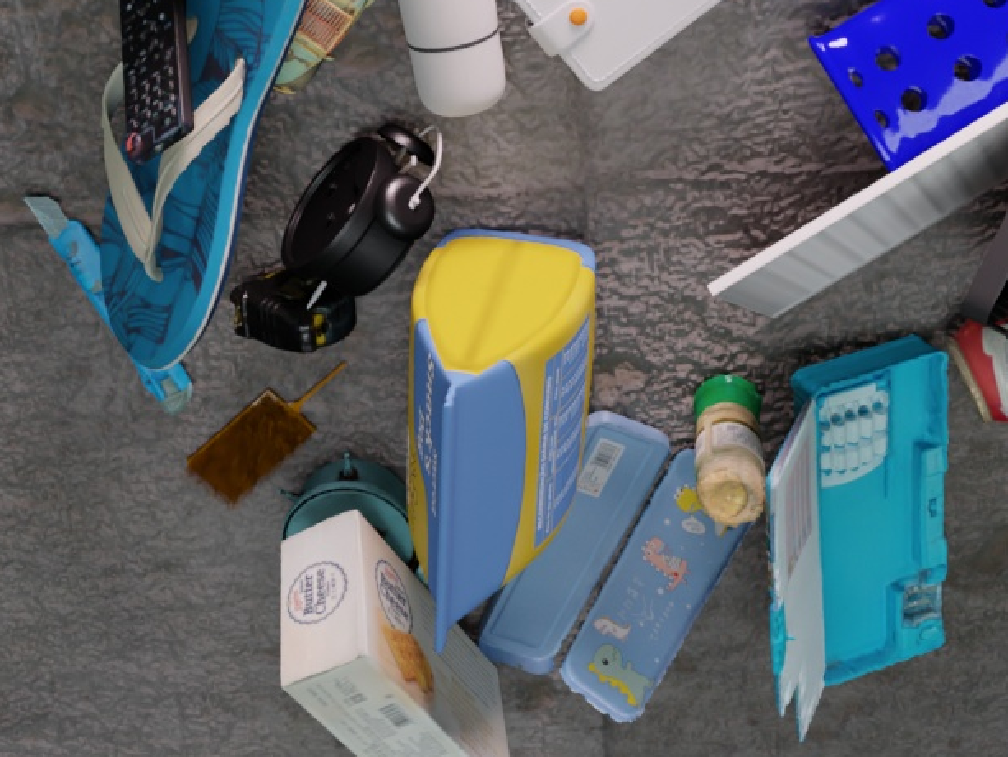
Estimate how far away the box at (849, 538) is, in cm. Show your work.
Edge pixels: (806, 366), (800, 740)
Real size across the line of sight ≈ 22.7 cm
Size in pixels = √((806 - 800)² + (740 - 366)²) = 374 px
Focal length ≈ 1510 px
Depth = focal length × real size / size in pixels = 1510 × 22.7 / 374 = 91.6 cm
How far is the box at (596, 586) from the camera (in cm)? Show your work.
Edge pixels: (692, 450), (568, 688)
Real size across the line of sight ≈ 17.6 cm
Size in pixels = √((692 - 568)² + (688 - 450)²) = 268 px
Depth = focal length × real size / size in pixels = 1510 × 17.6 / 268 = 99.2 cm
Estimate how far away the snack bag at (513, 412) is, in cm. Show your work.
Edge pixels: (452, 233), (441, 650)
Real size across the line of sight ≈ 23.4 cm
Size in pixels = √((452 - 441)² + (650 - 233)²) = 417 px
Depth = focal length × real size / size in pixels = 1510 × 23.4 / 417 = 84.7 cm
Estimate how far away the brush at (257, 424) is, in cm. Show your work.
Edge pixels: (206, 484), (344, 363)
Real size across the line of sight ≈ 11.9 cm
Size in pixels = √((344 - 206)² + (484 - 363)²) = 184 px
Depth = focal length × real size / size in pixels = 1510 × 11.9 / 184 = 97.7 cm
